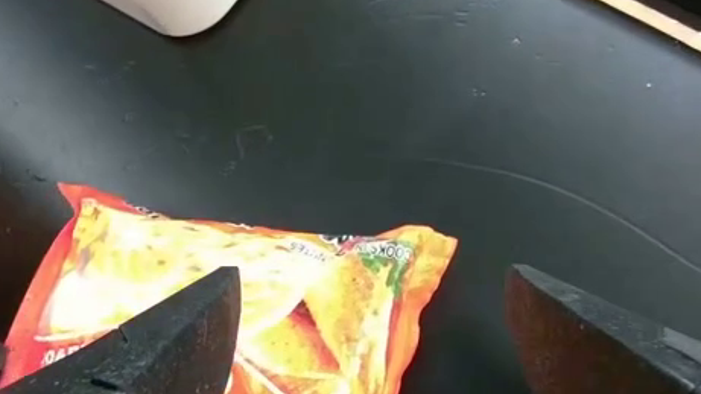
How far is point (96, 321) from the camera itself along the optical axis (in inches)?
6.07

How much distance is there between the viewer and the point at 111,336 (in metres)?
0.07

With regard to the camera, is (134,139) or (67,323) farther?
(134,139)

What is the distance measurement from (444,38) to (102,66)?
162 millimetres

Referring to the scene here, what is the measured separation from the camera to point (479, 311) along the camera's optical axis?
0.17m

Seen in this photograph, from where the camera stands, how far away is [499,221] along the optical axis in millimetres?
179

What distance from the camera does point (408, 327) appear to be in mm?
147

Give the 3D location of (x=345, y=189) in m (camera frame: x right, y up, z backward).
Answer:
(-0.002, 0.003, -0.193)

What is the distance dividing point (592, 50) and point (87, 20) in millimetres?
238

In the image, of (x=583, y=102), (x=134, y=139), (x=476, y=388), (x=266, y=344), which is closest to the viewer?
(x=266, y=344)

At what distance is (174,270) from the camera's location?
155mm

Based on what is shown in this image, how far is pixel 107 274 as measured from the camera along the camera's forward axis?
159 mm

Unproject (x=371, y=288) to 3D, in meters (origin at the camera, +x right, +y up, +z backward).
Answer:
(0.006, -0.026, -0.144)

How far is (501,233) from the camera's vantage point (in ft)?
0.58

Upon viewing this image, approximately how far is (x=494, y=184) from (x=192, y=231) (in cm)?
10.8

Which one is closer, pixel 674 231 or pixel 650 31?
pixel 674 231

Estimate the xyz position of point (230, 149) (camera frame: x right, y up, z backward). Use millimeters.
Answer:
(-51, 20, -208)

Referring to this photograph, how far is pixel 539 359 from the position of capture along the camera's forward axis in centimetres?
9.5

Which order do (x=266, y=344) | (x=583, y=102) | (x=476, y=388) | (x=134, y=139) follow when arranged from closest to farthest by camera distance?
(x=266, y=344) < (x=476, y=388) < (x=583, y=102) < (x=134, y=139)

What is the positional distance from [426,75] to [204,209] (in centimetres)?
10.6

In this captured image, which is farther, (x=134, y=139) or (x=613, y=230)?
(x=134, y=139)

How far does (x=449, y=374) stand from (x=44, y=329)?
5.28 inches

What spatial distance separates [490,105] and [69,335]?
6.71 inches
